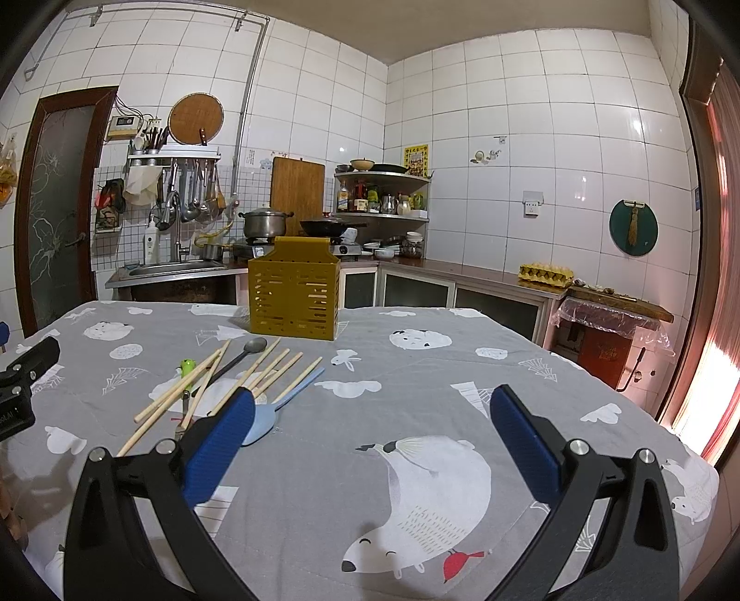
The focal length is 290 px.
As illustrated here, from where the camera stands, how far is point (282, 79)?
152.3cm

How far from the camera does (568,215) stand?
138.7 cm

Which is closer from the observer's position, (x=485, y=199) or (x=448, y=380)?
(x=448, y=380)

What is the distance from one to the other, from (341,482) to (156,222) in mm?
1686

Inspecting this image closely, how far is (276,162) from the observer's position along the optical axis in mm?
1698

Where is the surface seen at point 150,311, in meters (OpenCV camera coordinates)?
(-0.498, 0.017, 0.501)

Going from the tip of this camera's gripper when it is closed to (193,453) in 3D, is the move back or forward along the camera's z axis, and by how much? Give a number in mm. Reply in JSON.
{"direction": "back", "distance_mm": 68}

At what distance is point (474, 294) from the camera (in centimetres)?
138.2

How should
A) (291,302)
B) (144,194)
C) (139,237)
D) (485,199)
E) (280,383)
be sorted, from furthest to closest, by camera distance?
(485,199)
(139,237)
(144,194)
(291,302)
(280,383)

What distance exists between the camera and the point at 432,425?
26.5cm

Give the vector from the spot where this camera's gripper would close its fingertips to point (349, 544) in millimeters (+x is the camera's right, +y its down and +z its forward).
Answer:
(-15, 116, 3)

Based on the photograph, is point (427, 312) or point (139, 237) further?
point (139, 237)

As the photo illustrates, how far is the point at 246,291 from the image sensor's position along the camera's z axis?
125.0 centimetres

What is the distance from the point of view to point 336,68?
1.782 meters

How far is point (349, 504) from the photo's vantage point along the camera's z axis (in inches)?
6.56

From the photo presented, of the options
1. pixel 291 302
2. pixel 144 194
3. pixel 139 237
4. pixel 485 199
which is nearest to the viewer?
pixel 291 302

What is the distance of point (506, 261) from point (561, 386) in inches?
63.55

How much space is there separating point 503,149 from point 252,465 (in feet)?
6.927

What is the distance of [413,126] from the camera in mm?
2090

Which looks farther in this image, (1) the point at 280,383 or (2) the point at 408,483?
(1) the point at 280,383

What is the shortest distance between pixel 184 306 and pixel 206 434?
1.993 ft

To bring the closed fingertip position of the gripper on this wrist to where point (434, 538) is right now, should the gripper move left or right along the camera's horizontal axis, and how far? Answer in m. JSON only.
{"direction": "right", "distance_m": 0.041}

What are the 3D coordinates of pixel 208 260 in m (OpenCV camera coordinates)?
(-0.909, -0.240, 1.402)

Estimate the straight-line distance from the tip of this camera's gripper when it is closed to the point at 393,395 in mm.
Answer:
205

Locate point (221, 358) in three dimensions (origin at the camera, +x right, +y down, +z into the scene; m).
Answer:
(-0.211, 0.077, 0.360)

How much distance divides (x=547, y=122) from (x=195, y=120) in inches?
87.68

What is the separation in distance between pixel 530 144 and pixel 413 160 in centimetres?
99.4
